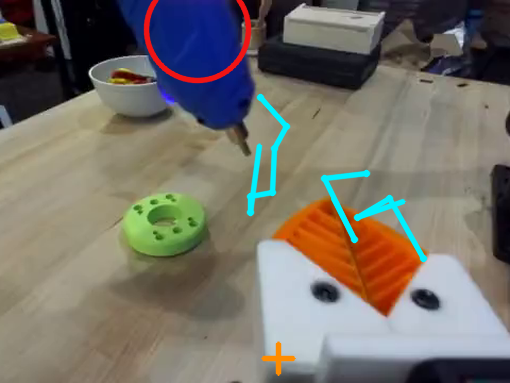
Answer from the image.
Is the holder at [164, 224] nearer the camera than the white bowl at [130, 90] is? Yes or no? Yes.
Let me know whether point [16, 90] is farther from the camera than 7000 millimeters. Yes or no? No.
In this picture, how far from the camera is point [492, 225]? ~457 millimeters.
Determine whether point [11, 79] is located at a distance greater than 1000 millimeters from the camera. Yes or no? Yes.
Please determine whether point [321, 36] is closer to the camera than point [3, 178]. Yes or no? No.
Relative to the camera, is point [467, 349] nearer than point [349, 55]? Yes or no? Yes.
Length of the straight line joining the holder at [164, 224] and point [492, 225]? ~375 millimeters.
